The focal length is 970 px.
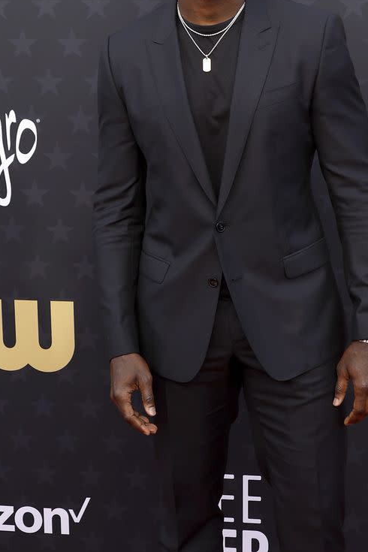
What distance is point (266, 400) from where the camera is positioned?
6.93 feet

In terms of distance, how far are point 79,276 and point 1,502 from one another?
0.76m

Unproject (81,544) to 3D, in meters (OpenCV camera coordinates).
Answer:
(-0.31, 0.82, 2.94)

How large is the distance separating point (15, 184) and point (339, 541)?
4.44ft

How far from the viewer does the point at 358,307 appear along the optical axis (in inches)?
79.6

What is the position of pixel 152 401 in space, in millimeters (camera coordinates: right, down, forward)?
(-70, 283, 2180)

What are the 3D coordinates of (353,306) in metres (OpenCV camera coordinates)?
(0.36, 0.06, 2.05)

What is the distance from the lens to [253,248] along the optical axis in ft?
6.71

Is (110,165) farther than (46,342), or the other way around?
(46,342)

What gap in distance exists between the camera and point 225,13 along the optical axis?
205 cm

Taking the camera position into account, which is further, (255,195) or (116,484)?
(116,484)

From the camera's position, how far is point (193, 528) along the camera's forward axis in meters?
2.28

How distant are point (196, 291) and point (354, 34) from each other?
2.98 feet

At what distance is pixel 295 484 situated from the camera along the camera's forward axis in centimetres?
212

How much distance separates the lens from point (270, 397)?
2101 millimetres

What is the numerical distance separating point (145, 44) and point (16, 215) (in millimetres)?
878

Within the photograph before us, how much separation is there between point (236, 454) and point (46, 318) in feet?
2.24

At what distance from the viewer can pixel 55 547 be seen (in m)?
2.96

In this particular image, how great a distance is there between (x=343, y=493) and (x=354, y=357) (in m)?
0.36

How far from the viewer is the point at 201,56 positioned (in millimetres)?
2055

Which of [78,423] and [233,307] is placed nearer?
[233,307]
